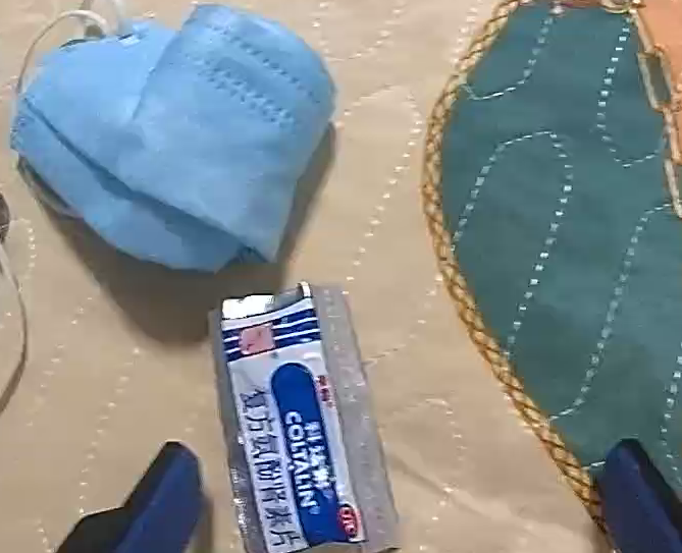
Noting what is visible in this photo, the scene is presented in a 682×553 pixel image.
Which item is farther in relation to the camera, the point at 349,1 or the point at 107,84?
the point at 349,1

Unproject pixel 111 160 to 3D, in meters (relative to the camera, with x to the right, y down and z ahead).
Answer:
(-0.046, -0.023, 0.119)

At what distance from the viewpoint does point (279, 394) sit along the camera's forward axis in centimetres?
12.3

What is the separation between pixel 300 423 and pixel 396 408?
0.02 m

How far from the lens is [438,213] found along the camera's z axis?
136 mm

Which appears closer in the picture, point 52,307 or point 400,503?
point 400,503

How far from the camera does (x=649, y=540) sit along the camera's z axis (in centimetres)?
8.5

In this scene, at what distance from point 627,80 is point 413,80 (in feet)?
0.17

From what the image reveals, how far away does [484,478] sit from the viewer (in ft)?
0.40

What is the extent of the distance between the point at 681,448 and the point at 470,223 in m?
0.07

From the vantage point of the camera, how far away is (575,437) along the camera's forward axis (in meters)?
0.12

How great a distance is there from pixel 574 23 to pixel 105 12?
0.13 metres

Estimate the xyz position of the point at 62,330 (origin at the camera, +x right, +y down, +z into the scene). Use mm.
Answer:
(-68, 13, 142)

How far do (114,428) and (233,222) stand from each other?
5.6 cm

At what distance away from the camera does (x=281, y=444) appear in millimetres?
120

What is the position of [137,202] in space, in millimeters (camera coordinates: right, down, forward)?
(-40, -15, 119)

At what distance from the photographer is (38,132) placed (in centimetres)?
13.7

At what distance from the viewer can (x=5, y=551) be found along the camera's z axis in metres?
0.13

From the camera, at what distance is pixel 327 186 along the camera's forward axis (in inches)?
5.57

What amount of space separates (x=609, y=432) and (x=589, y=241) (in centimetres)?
4.2
